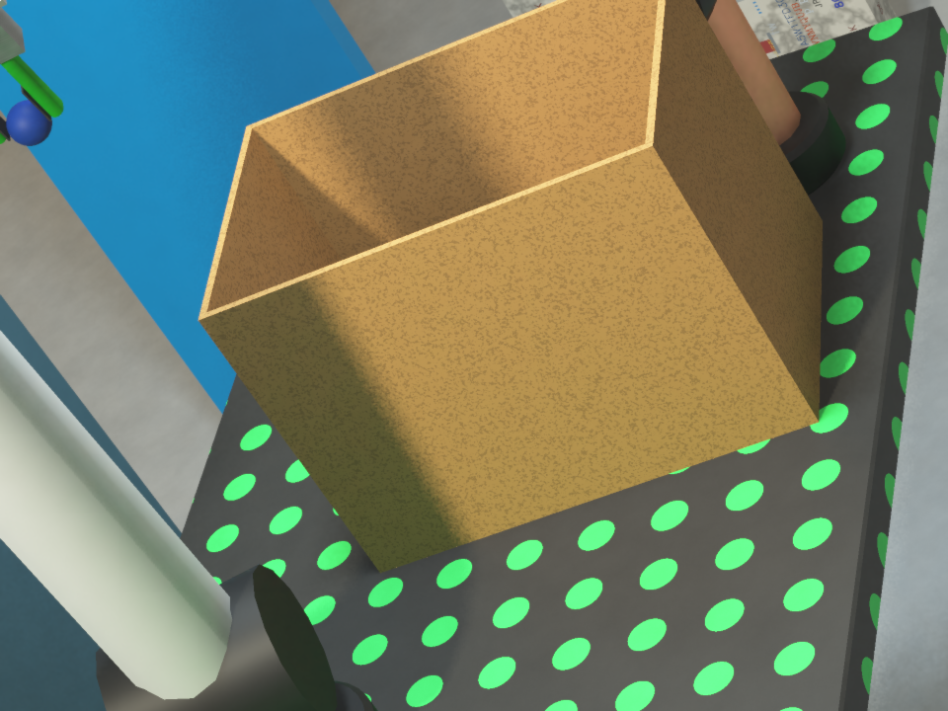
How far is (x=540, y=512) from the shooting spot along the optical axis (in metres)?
2.072

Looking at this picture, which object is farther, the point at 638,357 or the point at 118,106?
the point at 118,106

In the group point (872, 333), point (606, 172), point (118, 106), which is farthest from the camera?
point (118, 106)

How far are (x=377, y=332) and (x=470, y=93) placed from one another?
0.202m

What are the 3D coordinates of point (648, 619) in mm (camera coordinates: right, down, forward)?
(100, 152, 1949)

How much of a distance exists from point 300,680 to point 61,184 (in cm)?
195.6

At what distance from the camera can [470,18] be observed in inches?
183.61

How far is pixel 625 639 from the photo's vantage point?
194.6cm

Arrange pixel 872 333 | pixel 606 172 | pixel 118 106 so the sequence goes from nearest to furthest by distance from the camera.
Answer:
pixel 606 172, pixel 872 333, pixel 118 106

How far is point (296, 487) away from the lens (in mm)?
2236

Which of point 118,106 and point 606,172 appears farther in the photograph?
point 118,106

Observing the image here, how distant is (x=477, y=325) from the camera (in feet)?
6.512

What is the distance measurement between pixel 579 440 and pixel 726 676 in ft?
0.707

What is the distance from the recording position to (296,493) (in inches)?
87.84

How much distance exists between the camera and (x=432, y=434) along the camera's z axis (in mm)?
2041

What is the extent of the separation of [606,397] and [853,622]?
233 mm

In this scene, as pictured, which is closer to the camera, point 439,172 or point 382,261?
point 382,261

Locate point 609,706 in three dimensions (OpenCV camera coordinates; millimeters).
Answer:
(76, 197, 1908)

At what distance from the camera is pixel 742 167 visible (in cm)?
203.9

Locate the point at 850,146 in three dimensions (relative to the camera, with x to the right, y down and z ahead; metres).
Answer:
(0.246, -0.136, 2.211)

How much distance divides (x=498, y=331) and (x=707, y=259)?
0.442ft

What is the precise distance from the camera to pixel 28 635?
2.544 m

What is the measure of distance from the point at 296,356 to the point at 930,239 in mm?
1834
